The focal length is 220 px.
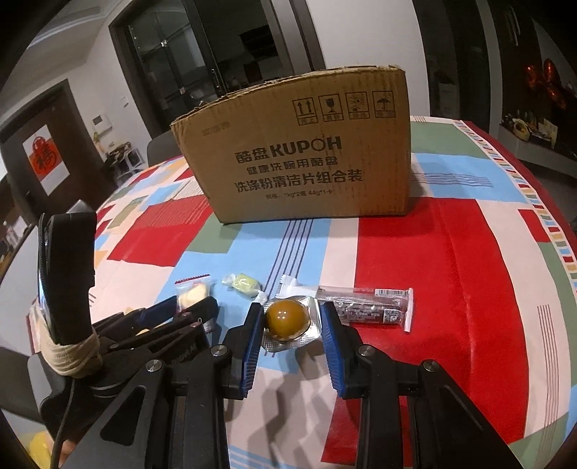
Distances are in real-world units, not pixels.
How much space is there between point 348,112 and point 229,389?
19.1 centimetres

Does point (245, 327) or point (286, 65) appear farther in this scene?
point (286, 65)

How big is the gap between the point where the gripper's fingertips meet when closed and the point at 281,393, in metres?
0.065

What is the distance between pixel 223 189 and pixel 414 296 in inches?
8.75

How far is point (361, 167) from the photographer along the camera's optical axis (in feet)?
0.610

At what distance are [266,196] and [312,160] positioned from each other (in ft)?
0.226

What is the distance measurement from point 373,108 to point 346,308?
0.510 ft

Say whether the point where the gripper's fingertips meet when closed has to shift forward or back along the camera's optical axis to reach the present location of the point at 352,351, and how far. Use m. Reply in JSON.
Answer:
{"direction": "back", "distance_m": 0.050}

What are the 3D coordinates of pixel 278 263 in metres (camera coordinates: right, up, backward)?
(-0.013, -0.014, -0.219)

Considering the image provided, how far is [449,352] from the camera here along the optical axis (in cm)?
11.6

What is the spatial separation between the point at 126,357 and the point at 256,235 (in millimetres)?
196

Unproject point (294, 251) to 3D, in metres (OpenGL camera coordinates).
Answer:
(0.003, -0.003, -0.225)

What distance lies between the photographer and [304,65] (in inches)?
41.78

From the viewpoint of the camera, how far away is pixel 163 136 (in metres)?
0.779

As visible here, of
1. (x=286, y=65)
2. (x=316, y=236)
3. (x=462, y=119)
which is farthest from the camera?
(x=462, y=119)

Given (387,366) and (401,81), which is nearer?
(387,366)

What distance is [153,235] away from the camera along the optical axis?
13.25 inches

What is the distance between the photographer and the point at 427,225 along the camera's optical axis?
0.200 meters

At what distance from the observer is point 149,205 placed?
0.455m

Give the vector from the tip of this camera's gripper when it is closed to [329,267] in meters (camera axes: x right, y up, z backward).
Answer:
(0.033, 0.019, -0.070)

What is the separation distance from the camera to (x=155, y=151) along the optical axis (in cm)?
81.5

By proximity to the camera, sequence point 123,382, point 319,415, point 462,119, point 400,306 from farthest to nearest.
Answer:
point 462,119, point 400,306, point 319,415, point 123,382

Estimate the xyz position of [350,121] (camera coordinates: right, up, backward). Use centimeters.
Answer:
(4.8, 10.3, -15.4)

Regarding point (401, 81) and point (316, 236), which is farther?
point (316, 236)

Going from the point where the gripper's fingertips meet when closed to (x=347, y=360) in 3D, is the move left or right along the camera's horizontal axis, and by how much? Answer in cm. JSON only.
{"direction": "right", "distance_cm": 2.0}

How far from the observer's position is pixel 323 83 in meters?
0.134

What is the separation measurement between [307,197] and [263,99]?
0.359 ft
